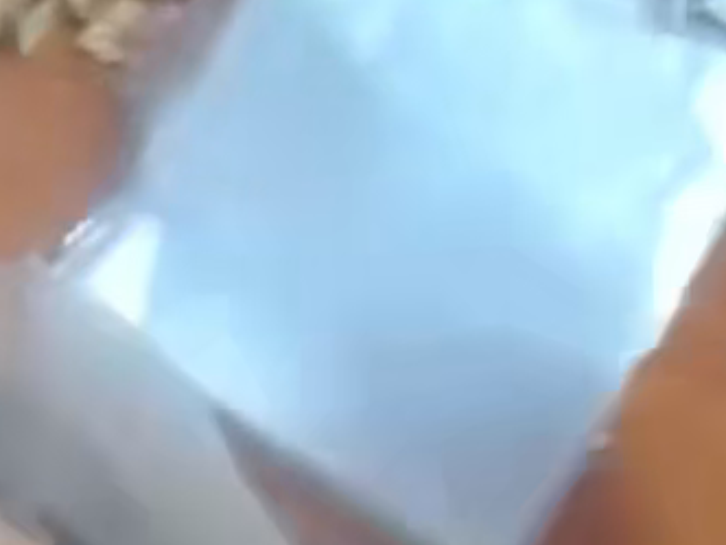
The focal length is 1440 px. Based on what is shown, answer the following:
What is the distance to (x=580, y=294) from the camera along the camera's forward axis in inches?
19.49

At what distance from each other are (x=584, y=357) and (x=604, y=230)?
0.04m

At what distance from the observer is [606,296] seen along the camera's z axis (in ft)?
1.62

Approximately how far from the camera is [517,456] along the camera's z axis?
1.610 ft

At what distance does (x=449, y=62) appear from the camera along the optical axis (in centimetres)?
52.1

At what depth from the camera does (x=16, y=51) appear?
586mm

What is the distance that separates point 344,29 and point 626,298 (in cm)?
14.1

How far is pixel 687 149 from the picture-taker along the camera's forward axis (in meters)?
0.51

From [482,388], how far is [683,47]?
146 millimetres

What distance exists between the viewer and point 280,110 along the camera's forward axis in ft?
1.70

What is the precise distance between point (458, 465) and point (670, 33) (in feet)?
0.57

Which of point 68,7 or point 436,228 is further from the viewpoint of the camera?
point 68,7

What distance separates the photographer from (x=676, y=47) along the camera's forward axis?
52.3cm

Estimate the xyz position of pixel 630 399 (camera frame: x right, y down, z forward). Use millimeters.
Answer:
(94, 44, 497)

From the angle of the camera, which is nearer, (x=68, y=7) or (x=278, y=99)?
(x=278, y=99)

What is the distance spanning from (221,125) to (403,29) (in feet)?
0.24

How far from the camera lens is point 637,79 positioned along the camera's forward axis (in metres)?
0.52

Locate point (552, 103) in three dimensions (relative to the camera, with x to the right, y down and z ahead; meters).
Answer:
(0.068, -0.060, 0.514)

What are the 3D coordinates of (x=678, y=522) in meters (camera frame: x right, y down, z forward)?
(0.109, 0.086, 0.487)

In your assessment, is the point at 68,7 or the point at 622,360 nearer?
the point at 622,360

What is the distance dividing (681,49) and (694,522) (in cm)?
17.0
